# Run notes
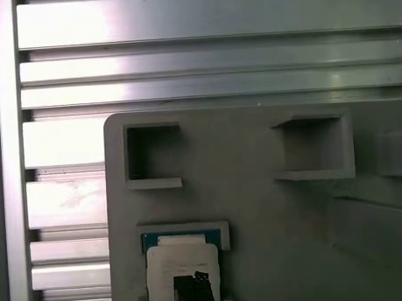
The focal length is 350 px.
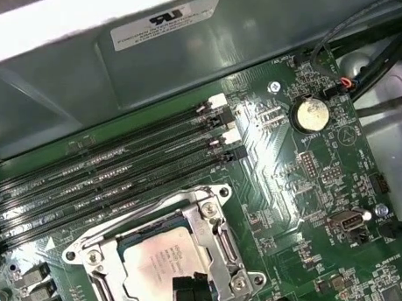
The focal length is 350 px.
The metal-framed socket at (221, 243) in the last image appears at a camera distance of 19.8 cm.
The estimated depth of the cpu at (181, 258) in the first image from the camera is 20.5 cm.
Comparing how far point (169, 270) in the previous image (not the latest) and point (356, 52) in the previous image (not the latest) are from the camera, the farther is point (356, 52) in the previous image (not the latest).
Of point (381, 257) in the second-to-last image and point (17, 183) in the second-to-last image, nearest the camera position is point (381, 257) in the second-to-last image.
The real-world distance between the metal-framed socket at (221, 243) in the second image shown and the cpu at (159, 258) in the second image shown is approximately 3.6 cm.
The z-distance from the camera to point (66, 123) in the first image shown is 22.4 cm.
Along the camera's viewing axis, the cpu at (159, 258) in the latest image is 18.9 cm out.
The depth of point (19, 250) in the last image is 18.3 cm.
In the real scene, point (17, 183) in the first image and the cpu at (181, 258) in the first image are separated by 11.9 cm, point to point.
